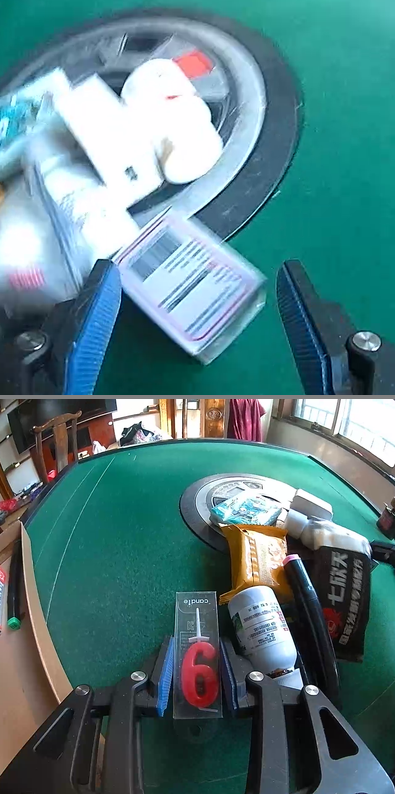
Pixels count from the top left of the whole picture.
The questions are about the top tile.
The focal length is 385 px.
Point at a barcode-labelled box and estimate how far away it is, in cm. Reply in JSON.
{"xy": [196, 288], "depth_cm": 12.2}
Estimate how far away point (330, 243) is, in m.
0.16
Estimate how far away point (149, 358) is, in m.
0.14
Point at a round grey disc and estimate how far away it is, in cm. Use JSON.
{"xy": [264, 96], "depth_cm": 22.4}
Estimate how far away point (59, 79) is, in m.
0.23
